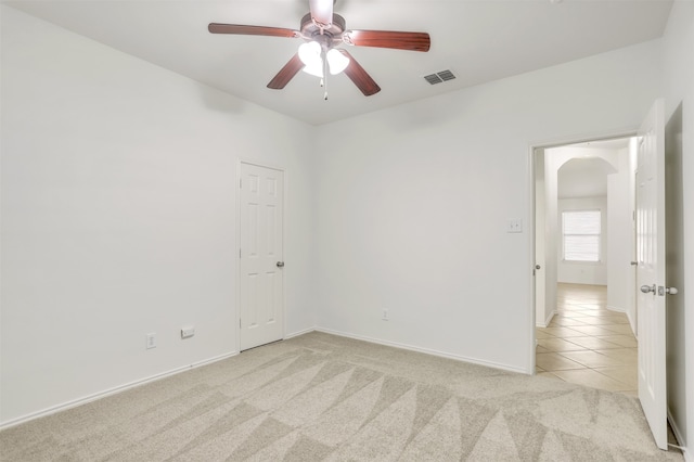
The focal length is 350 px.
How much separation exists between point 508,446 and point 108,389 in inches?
115

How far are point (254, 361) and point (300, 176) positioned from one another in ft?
7.70

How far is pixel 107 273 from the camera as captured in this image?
2.82m

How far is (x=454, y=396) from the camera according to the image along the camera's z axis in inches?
108

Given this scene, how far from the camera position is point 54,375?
253 cm

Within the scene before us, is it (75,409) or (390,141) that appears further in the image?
(390,141)

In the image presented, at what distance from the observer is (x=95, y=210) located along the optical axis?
9.05 feet

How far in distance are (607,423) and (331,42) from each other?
3.11 metres

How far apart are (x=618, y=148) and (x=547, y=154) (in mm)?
1609

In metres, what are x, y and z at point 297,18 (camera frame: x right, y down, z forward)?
(-0.34, -1.47, 2.45)

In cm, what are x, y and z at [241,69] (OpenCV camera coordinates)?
(-96, -146, 319)

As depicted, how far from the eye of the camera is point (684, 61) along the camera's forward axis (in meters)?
2.00

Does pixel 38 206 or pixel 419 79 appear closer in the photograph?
pixel 38 206

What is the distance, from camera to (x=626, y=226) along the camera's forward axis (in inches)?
223

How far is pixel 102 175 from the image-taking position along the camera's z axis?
2799 millimetres

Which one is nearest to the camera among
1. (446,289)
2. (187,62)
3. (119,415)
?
(119,415)

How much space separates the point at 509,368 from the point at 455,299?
77 cm

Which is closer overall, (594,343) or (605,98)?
(605,98)

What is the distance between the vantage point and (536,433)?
2.24m

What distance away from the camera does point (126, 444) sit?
83.8 inches

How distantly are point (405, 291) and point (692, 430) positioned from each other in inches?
97.1

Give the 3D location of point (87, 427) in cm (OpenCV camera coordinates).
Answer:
(-171, 129, 232)

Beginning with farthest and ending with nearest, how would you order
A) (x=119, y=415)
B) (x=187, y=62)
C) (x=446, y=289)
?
1. (x=446, y=289)
2. (x=187, y=62)
3. (x=119, y=415)
